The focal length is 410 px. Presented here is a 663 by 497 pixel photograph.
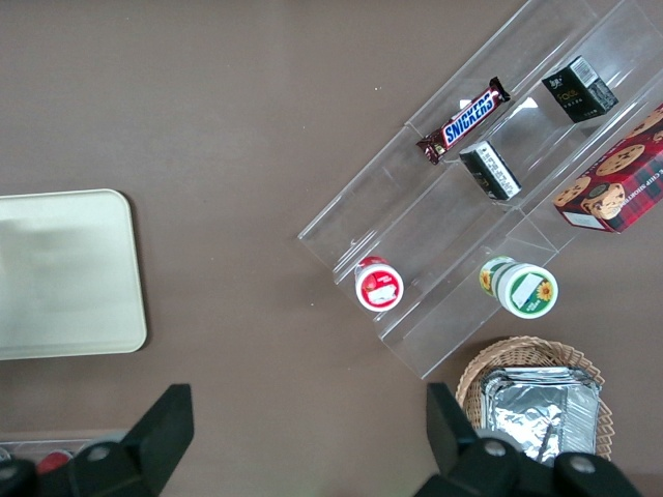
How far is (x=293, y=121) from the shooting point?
0.598 meters

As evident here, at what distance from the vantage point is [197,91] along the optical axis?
1.942ft

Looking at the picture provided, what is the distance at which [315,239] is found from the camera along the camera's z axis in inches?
24.59

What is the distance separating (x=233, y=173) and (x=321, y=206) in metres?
0.140

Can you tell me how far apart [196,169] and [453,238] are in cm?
39.8

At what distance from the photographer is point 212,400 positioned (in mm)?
663

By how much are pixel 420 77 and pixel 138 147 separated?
421mm

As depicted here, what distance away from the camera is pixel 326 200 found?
615mm

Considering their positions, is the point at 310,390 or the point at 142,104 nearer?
the point at 142,104

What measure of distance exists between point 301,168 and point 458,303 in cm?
30.5

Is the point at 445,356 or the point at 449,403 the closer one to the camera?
the point at 449,403

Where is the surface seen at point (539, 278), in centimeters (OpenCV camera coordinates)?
(18.9, 3.1, 38.7)

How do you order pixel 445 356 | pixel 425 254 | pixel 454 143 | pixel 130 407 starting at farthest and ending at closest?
pixel 130 407 → pixel 425 254 → pixel 445 356 → pixel 454 143

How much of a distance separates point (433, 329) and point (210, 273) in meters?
0.349

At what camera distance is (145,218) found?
2.035ft

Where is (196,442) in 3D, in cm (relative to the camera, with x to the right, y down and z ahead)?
(-22.8, 31.9, 66.7)

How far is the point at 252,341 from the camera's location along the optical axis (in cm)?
64.9

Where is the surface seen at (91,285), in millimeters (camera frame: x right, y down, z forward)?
(-378, 61, 635)

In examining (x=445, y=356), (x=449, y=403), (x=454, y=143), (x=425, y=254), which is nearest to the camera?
(x=449, y=403)

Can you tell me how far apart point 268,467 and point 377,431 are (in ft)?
0.619

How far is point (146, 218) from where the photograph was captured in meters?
0.620

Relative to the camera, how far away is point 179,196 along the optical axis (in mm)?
617
